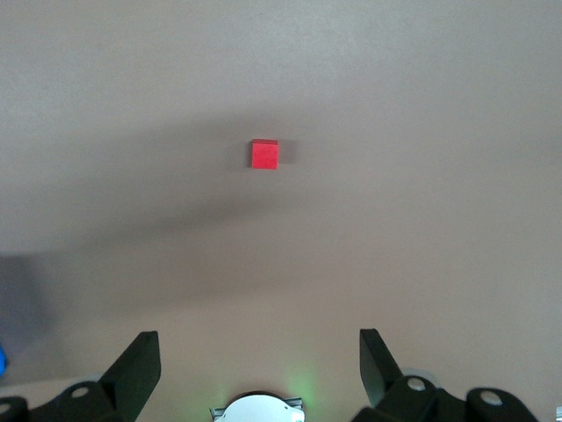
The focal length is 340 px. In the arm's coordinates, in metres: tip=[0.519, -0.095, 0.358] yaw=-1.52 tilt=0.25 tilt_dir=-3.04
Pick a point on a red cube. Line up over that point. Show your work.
Red cube: at (264, 154)
Going straight down, the gripper lands at: (268, 170)
Gap right in the picture ≈ -0.005 m
Gap up in the picture ≈ 0.022 m
Picture right, in the arm's axes = (cos(yaw), sin(yaw)) = (cos(-1.52), sin(-1.52)) = (0.051, -0.999)
Picture up, in the arm's axes = (-sin(yaw), cos(yaw)) = (0.999, 0.051)
Move = gap right × picture right + gap up × picture up = -0.005 × (0.051, -0.999) + 0.022 × (0.999, 0.051) = (0.022, 0.006) m
Target = tip + move = (0.519, -0.095) + (0.022, 0.006) = (0.541, -0.089) m
Length of the move = √(0.022² + 0.006²) = 0.023 m
Lined up to begin with (within 0.02 m)? 0.023 ≥ 0.02, so no
